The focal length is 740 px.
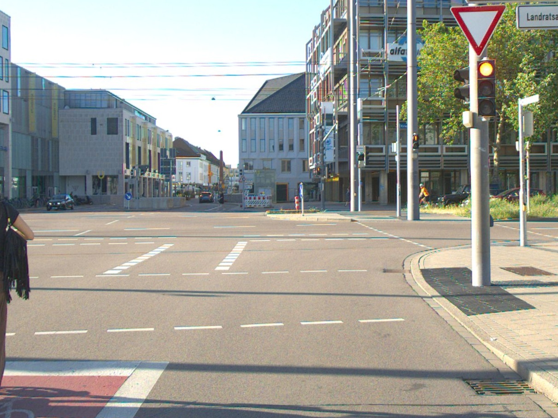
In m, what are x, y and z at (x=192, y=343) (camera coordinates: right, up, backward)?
(-0.84, -1.24, -7.32)

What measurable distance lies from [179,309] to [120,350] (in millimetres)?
2219

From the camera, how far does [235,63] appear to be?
1338 inches

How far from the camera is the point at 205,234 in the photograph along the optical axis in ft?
76.4

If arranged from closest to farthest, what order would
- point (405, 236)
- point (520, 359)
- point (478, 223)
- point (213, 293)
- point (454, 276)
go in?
1. point (520, 359)
2. point (213, 293)
3. point (454, 276)
4. point (405, 236)
5. point (478, 223)

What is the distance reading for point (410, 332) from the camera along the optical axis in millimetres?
7723

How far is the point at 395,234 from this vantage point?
22657mm

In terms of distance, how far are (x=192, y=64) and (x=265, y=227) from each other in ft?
36.0

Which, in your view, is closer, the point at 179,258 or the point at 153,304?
the point at 153,304

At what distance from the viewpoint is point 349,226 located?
25642mm

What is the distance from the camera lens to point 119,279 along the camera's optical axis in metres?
12.2

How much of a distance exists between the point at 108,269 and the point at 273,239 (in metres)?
7.95

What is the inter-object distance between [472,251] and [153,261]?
7.12 m

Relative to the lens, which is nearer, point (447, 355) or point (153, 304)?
point (447, 355)

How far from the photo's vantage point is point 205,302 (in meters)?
9.83

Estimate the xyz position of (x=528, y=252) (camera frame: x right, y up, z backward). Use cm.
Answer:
(548, -92, -1608)

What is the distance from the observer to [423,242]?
1955 cm

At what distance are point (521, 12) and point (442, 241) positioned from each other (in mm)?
10207

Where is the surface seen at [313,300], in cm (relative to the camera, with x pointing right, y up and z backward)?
(46, -116, -996)

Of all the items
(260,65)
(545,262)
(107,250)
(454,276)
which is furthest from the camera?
(260,65)

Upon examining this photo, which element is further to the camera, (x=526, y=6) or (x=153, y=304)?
(x=526, y=6)

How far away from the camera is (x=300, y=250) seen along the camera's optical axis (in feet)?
57.6

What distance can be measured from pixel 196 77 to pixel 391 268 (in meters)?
24.9
